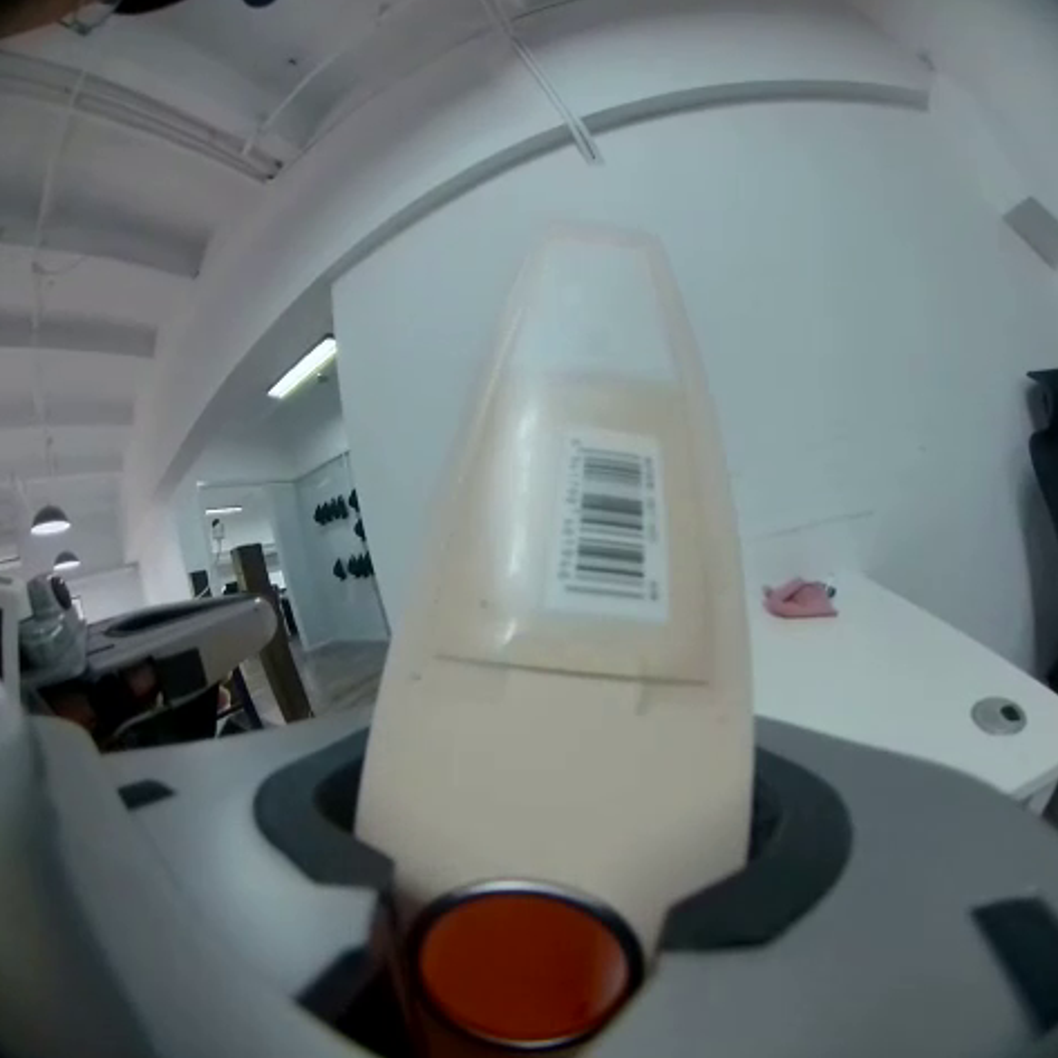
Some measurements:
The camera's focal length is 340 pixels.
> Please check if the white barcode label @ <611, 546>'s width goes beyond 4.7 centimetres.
no
